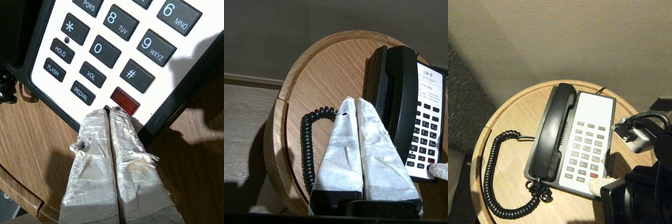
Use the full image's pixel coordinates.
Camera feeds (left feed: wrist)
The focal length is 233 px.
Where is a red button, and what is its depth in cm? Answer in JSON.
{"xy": [124, 100], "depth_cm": 12.2}
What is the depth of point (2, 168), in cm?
23.8
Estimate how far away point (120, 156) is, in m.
0.094
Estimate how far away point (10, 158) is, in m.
0.228
